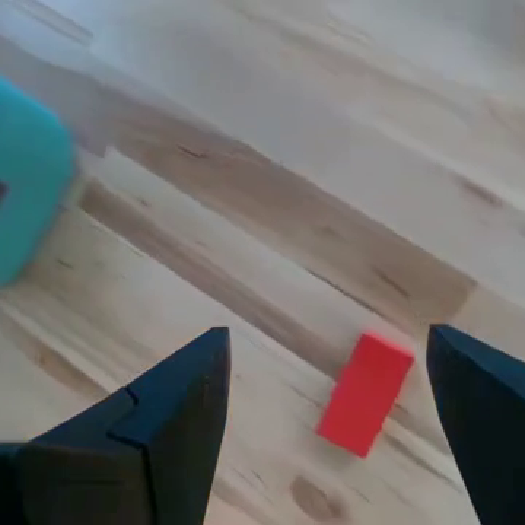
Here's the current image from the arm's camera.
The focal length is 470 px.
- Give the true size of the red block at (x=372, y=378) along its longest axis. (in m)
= 0.061
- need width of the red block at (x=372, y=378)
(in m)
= 0.031
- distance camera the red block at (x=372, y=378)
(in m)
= 0.247
